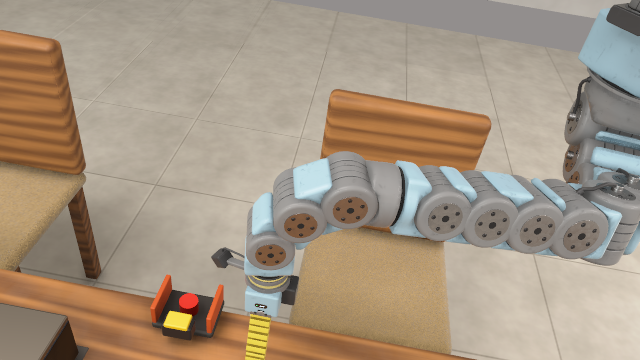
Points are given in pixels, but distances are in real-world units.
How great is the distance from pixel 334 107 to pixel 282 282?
70.3 cm

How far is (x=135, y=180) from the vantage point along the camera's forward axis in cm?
243.0

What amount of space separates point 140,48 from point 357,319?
278.6 centimetres

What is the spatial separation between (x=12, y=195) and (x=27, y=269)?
529 millimetres

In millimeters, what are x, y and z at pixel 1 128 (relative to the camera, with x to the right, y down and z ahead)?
(-981, -159, 1572)

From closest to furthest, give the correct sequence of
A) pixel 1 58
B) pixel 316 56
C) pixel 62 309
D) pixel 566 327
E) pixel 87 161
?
pixel 62 309 < pixel 1 58 < pixel 566 327 < pixel 87 161 < pixel 316 56

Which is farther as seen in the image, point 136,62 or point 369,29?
point 369,29

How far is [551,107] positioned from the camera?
3.525m

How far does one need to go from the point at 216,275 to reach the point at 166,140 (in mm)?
967

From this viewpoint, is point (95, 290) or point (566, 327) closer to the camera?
point (95, 290)

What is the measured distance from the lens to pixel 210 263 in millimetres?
2094

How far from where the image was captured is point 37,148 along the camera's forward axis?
160.3cm

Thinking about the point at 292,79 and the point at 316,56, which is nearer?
the point at 292,79

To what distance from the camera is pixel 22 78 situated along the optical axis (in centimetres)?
144.7

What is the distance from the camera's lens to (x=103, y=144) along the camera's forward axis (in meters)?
2.612

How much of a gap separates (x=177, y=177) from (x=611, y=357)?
79.36 inches

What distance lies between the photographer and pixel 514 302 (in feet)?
6.985

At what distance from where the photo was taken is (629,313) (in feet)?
7.082

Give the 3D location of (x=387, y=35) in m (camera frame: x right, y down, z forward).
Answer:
(0.549, -1.176, 4.154)

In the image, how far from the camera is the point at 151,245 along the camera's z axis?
2.130 m

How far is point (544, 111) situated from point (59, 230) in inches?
118.56

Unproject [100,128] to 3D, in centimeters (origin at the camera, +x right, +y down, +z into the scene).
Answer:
(-116.7, -27.4, 271.4)

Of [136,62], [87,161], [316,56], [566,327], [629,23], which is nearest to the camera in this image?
[629,23]
